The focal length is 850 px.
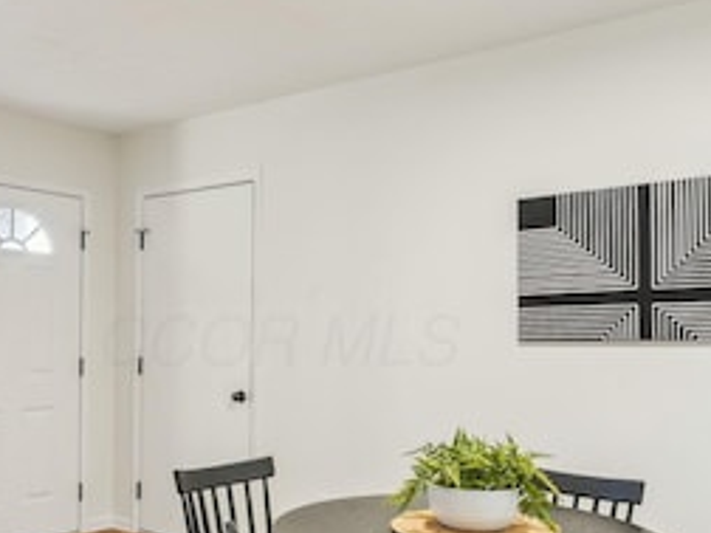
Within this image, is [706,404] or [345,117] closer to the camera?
[706,404]

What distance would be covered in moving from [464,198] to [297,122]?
1067mm

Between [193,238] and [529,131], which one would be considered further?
[193,238]

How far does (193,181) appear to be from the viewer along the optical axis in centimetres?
475

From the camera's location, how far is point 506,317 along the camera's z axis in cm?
357

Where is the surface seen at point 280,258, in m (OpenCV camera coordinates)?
(-0.39, -0.03, 4.35)

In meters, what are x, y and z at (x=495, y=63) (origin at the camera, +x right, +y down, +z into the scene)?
(0.57, -0.83, 3.72)

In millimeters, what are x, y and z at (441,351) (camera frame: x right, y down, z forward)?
(361, 378, 3741)

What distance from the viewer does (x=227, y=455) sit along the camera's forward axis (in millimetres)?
4477

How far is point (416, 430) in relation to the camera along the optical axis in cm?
378

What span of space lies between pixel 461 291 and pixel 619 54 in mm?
1094

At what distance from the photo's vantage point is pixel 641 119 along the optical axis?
333cm

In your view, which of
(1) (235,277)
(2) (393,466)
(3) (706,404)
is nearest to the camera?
(3) (706,404)

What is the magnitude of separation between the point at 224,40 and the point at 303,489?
213 centimetres

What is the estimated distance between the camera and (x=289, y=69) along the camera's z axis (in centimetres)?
398

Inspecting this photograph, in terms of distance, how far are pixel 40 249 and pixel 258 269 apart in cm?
132

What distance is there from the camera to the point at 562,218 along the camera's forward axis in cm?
344

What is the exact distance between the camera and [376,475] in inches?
153

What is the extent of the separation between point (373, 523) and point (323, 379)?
196cm

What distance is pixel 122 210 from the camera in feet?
16.8

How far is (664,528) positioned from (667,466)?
0.23 meters

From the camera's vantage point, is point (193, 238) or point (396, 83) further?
point (193, 238)

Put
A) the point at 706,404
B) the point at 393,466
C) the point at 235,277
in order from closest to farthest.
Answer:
the point at 706,404 < the point at 393,466 < the point at 235,277
